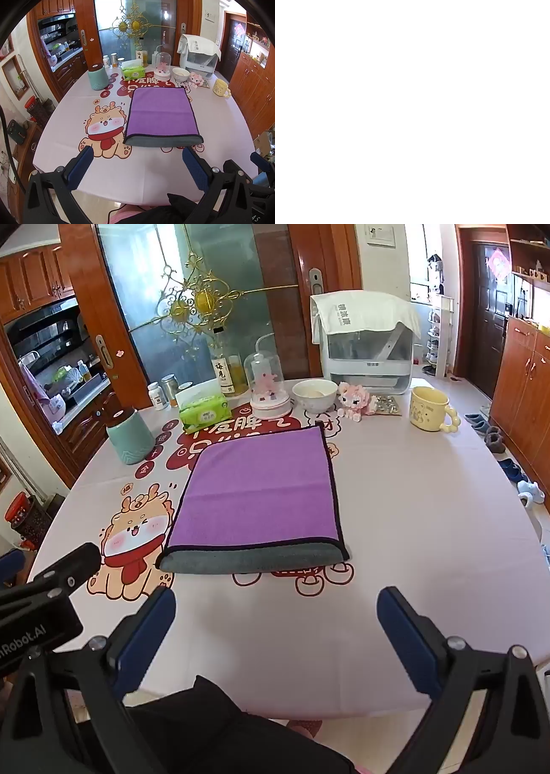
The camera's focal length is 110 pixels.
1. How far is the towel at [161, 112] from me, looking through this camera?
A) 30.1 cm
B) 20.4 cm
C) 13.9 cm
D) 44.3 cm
D
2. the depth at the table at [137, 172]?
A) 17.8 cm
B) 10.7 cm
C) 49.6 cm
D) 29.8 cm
D
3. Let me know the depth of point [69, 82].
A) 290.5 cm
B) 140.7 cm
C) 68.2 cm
B
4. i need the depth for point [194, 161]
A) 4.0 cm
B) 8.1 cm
B
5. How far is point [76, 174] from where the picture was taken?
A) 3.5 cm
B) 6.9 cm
B
